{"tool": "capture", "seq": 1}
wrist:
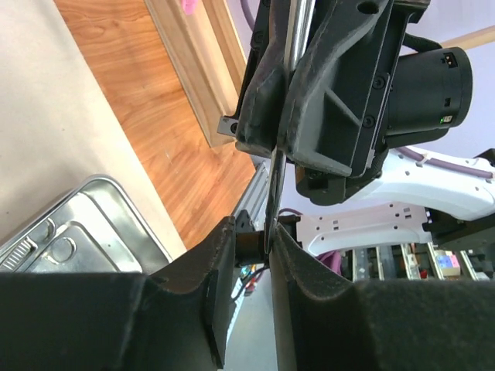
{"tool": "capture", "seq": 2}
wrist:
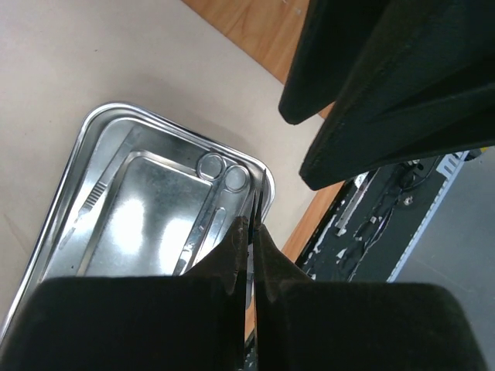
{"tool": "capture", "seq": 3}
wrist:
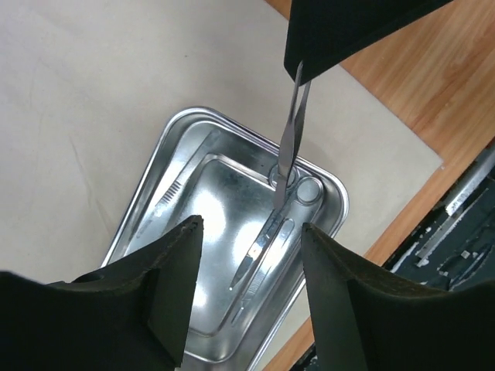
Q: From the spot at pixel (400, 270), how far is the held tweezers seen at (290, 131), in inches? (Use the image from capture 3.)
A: approx. 9.3 inches
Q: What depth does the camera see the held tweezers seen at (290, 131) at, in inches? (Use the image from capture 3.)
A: approx. 5.7 inches
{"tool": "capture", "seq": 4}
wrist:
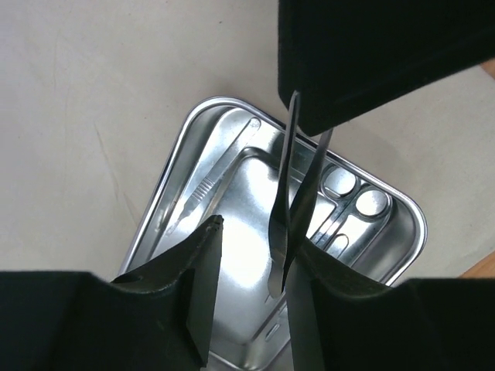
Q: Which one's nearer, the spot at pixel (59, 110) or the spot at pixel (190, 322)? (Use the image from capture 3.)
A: the spot at pixel (59, 110)
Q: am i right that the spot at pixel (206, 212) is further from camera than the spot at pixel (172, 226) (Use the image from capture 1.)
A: yes
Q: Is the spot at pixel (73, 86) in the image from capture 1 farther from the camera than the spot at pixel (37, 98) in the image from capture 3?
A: yes
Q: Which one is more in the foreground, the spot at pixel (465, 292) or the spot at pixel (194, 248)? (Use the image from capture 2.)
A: the spot at pixel (194, 248)
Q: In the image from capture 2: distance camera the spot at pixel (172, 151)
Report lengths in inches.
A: approx. 10.8 inches
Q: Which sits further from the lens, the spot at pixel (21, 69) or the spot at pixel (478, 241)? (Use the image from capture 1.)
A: the spot at pixel (478, 241)
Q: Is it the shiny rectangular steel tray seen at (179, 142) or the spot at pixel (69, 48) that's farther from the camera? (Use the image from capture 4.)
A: the spot at pixel (69, 48)
